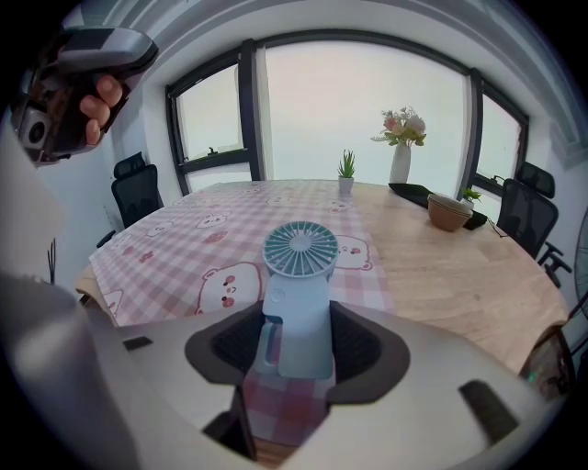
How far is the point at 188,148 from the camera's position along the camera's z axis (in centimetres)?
104.3

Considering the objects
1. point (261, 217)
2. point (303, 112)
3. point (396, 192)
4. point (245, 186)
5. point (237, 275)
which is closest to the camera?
point (237, 275)

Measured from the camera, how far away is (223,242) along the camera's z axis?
8.83 inches

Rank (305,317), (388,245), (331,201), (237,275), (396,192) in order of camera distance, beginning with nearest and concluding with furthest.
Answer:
1. (305,317)
2. (237,275)
3. (388,245)
4. (331,201)
5. (396,192)

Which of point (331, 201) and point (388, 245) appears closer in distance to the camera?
point (388, 245)

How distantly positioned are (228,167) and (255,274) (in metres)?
1.21

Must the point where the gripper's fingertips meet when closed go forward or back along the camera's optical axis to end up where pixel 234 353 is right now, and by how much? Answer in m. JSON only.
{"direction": "back", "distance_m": 0.042}

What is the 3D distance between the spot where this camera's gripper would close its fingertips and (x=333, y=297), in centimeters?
5.4

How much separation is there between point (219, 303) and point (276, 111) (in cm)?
117.5

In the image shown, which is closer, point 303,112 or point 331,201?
point 331,201

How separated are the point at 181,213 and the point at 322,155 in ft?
3.06

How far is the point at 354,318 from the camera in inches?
2.83

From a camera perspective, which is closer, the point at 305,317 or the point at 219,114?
the point at 305,317

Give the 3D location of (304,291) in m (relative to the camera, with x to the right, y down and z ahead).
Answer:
(0.006, 0.043, 0.102)

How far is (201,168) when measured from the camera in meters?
1.09

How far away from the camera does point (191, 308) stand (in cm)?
11.9

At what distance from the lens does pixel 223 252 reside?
0.20 metres

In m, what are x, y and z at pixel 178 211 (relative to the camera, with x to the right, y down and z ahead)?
(-0.399, -0.080, 0.385)

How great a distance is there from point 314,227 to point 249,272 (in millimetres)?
99

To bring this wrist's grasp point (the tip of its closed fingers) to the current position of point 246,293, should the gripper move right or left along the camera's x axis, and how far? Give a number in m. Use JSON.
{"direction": "left", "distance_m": 0.047}

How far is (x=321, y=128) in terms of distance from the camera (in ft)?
2.66

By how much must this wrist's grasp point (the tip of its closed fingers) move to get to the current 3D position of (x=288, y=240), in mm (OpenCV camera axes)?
(0, -48, 25)

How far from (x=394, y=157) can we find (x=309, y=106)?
0.71m

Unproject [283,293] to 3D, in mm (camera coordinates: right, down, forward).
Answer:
(-10, 45, 102)

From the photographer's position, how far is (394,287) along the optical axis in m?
0.14

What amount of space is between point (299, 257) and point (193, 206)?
0.49 m

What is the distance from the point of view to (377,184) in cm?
56.5
